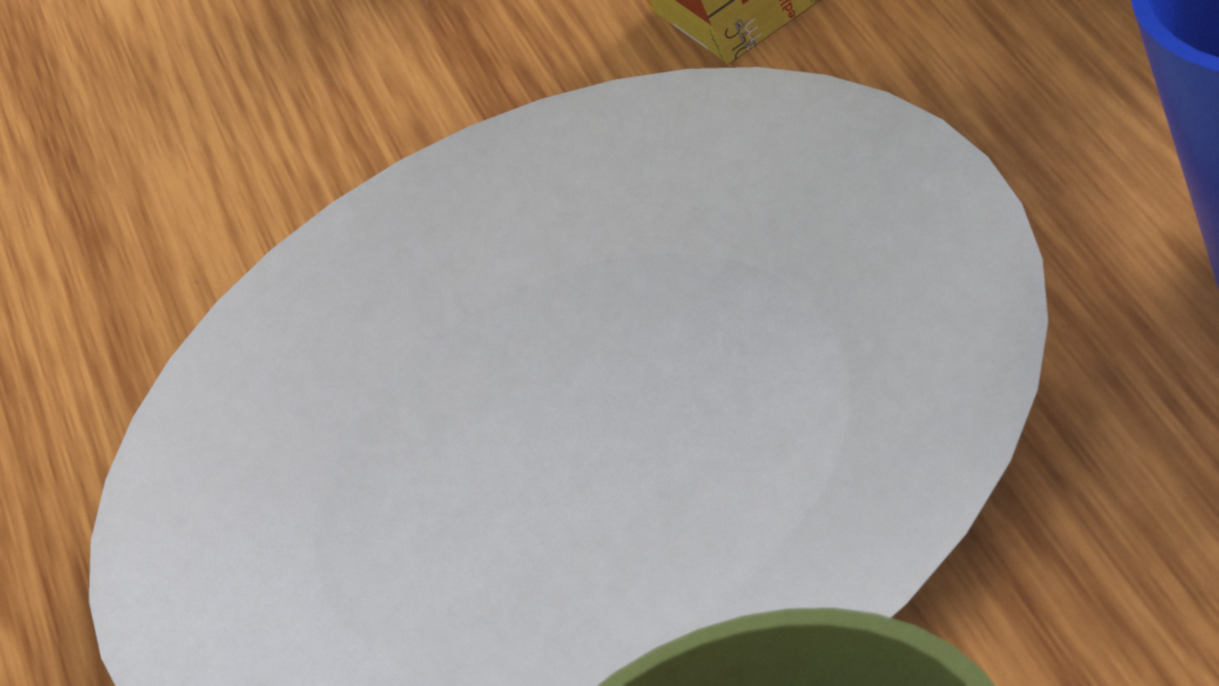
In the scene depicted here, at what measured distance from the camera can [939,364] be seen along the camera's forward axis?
1.896 ft

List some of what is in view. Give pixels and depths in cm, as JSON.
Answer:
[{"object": "plate", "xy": [581, 395], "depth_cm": 62.2}]

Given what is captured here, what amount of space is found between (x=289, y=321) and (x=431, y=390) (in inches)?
1.64

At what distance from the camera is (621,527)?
0.589 meters

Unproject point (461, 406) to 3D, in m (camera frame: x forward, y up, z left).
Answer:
(0.634, -0.014, 0.032)

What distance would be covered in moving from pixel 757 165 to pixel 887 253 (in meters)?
0.047

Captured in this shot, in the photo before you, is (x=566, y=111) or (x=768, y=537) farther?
(x=566, y=111)

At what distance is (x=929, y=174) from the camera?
2.011ft

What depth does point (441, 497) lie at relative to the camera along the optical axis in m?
0.615

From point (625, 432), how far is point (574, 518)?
0.024 m

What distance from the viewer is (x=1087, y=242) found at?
606 millimetres

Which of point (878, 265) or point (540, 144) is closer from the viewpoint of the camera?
point (878, 265)

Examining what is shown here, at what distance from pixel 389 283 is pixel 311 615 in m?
0.095

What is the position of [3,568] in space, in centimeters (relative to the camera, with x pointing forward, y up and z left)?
(65.7, -5.1, 13.7)

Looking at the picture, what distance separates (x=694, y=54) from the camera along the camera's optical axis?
0.703 metres

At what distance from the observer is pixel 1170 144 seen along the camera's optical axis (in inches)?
24.33

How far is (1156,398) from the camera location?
0.567 meters

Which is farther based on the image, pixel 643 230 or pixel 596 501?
pixel 643 230
